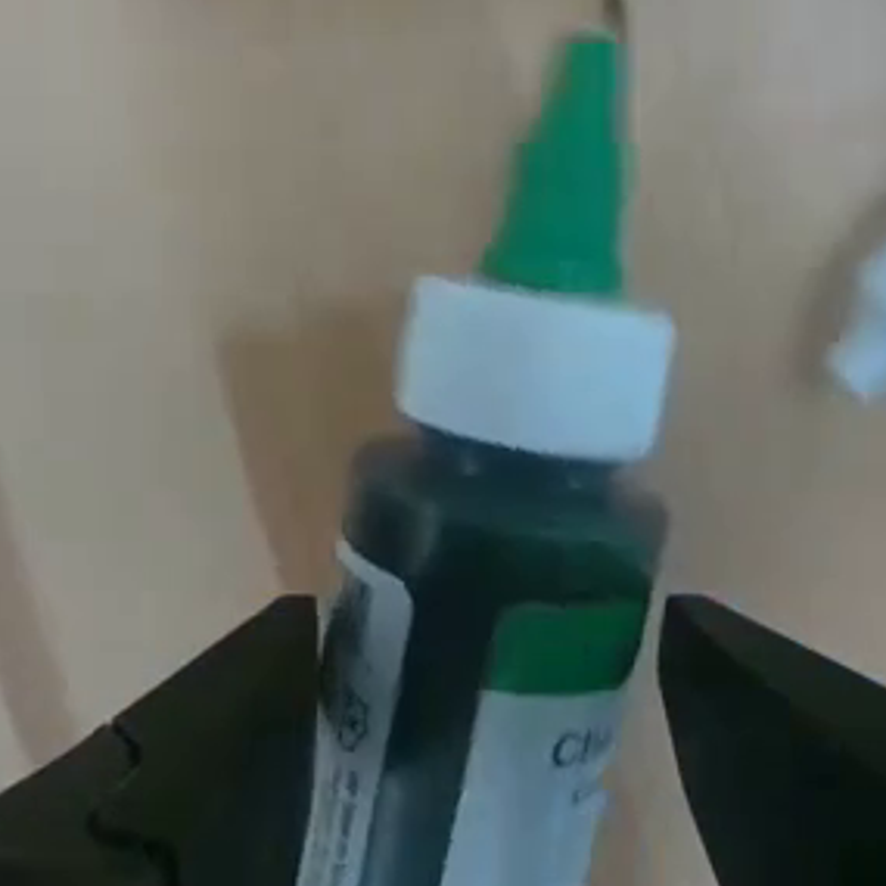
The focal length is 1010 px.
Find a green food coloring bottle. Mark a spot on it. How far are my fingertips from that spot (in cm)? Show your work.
Where the fingertips would meet: pixel (492, 631), depth: about 10.9 cm
Green food coloring bottle: pixel (486, 641), depth: about 9.6 cm
Ahead = object depth - fingertip depth = 9.6 - 10.9 = -1.3 cm
Right of the fingertips: about -0.2 cm
Down from the fingertips: about -0.1 cm
Total distance = sqrt(ahead^2 + right^2 + down^2) = sqrt((-1.3)^2 + (-0.2)^2 + (-0.1)^2) = 1.3 cm
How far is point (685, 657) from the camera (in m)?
0.098
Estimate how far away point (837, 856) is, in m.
0.072
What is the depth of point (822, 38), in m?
0.111
